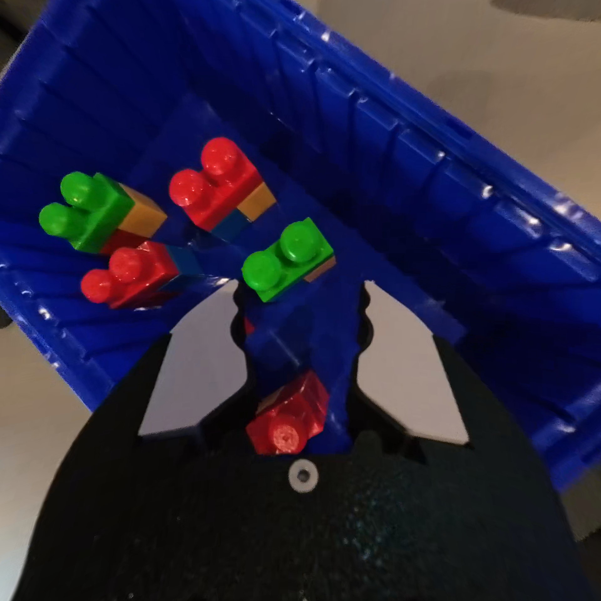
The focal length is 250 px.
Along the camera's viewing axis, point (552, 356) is 15 cm out.
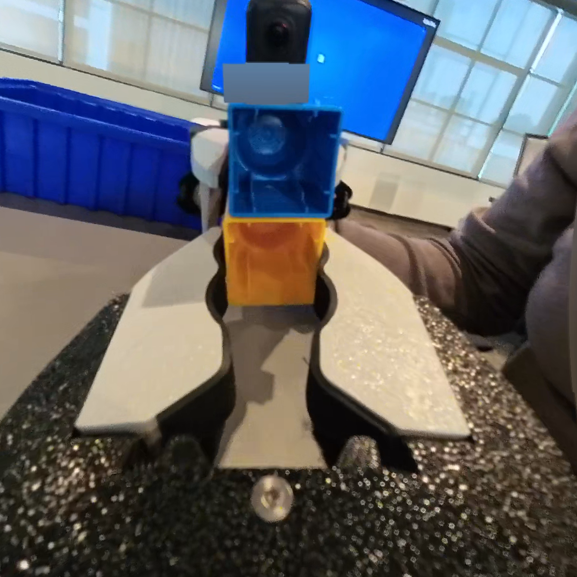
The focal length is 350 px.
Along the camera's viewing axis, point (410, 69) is 270 cm out.
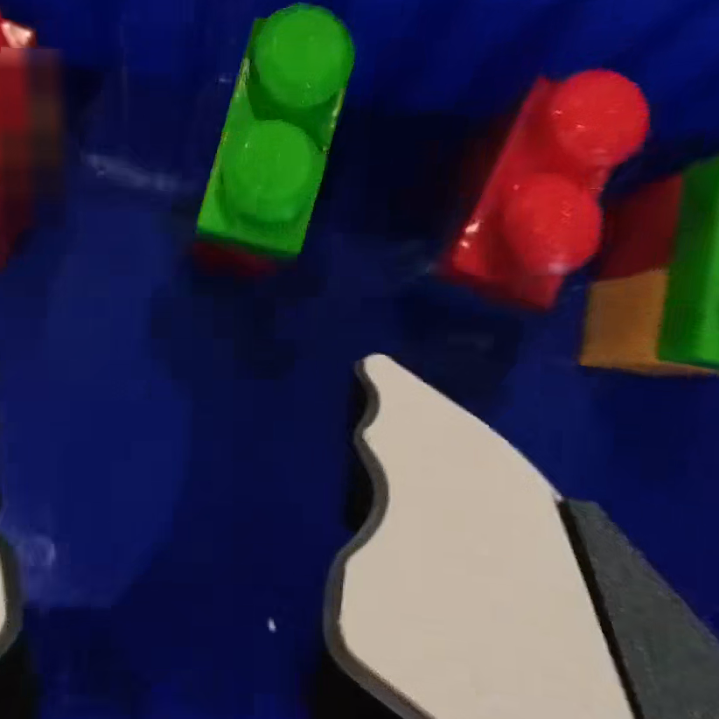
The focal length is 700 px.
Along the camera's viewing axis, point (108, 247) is 25 cm out.
